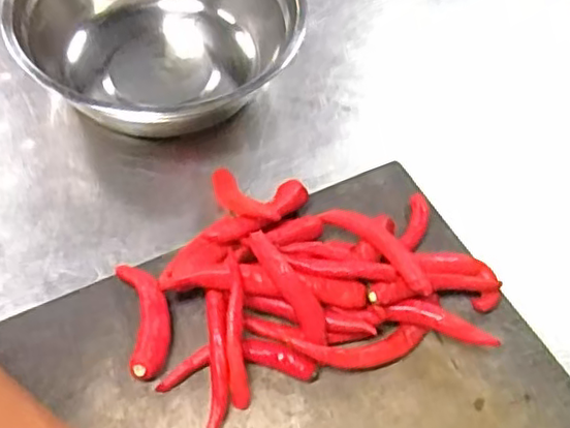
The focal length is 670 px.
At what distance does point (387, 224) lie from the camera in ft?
1.619

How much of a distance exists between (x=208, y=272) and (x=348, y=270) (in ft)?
0.315

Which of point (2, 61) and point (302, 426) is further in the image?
point (2, 61)

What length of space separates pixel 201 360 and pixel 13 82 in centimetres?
33.1

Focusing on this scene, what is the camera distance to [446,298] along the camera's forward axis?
1.628ft

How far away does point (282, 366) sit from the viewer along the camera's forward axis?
45.2 cm

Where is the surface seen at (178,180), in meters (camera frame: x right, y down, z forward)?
(-0.091, -0.029, 0.563)

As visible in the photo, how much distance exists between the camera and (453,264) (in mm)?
493

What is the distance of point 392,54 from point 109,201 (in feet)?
1.059

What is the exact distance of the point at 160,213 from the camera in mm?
538

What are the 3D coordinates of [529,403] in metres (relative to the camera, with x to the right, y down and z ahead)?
(0.167, 0.129, 0.463)

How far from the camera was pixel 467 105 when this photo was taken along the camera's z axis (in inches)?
26.17

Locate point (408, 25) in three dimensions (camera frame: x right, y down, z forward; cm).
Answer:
(12.9, -19.7, 70.5)

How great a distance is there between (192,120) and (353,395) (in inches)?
10.29

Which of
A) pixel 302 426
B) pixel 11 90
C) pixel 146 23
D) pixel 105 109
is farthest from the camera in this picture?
pixel 146 23

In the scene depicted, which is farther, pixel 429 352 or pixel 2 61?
pixel 2 61

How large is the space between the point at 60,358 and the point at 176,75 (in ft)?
1.011

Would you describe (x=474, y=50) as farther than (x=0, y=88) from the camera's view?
Yes

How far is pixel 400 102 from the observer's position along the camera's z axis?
653 mm

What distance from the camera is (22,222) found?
1.729ft

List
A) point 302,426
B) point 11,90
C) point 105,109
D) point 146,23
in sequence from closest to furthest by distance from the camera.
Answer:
point 302,426
point 105,109
point 11,90
point 146,23

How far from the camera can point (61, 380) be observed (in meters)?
0.433

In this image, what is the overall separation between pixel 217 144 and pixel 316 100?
108 mm
